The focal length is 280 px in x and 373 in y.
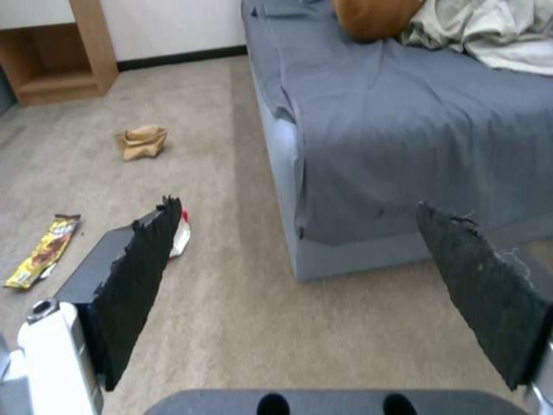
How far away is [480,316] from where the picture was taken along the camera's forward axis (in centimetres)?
8.9

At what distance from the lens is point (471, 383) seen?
50.6 cm

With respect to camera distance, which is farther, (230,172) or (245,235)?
(230,172)

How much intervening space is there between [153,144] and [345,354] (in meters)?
0.88

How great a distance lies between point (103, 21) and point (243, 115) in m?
1.02

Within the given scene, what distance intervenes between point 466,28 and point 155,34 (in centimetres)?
163.9

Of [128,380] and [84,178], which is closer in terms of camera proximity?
[128,380]

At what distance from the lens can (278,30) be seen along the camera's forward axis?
0.81 m

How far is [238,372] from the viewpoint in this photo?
538mm

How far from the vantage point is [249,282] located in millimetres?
671

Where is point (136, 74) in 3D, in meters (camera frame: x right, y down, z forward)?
(-0.861, -0.616, 1.684)

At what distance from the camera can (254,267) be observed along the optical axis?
699mm

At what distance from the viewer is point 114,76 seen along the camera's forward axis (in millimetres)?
1653

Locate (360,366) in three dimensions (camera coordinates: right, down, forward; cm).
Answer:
(15.6, 22.4, 53.4)

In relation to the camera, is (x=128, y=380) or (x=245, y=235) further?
(x=245, y=235)

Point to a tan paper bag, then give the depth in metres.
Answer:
[143, 141], 1.053 metres

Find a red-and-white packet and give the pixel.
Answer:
[183, 235]

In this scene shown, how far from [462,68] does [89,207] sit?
104.7 cm

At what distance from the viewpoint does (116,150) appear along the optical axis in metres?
1.11
